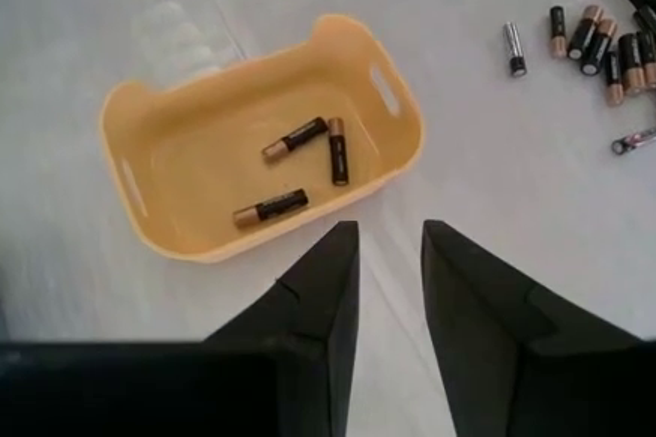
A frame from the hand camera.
To move the orange tray at (186, 135) off the picture by the shortest route, should it be slid left or right?
A: right
B: left

B

If arms enter from the left and right edges of the photo and the nearer arm always does the grasp, should the right arm take the dark cylindrical battery at (583, 33)?
A: no
B: yes

B

Would cropping away the left half of this picture keep the dark cylindrical battery at (583, 33) in view?
A: no
B: yes

B

